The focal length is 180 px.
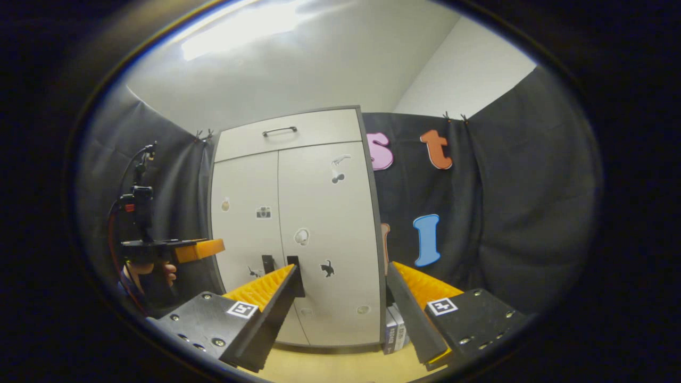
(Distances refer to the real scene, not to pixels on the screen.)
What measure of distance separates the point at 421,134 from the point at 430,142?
0.080m

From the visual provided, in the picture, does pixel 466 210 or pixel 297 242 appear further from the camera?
pixel 466 210

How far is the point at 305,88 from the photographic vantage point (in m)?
1.796

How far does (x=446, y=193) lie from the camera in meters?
0.794

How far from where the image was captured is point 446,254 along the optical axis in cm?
73.6

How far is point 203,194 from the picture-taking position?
658 millimetres

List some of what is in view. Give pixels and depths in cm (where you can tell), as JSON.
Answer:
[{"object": "yellow floor", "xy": [330, 367]}, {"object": "shoe cabinet", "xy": [298, 228], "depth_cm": 41.8}]

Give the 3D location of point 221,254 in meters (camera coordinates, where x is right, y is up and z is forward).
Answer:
(-0.359, -0.198, 0.390)

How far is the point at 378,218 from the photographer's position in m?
0.438

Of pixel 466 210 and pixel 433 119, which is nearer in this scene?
pixel 466 210

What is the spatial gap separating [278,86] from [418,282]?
7.954ft

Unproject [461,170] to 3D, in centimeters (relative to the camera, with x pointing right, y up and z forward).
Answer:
(68.8, 16.2, 79.9)

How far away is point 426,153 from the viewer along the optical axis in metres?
0.846

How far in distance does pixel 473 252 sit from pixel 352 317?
80.1cm

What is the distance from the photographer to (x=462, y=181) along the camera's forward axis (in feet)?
2.574

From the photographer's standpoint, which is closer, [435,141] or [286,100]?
[435,141]

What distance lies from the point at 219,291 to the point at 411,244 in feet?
3.395

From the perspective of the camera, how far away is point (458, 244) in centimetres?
72.2
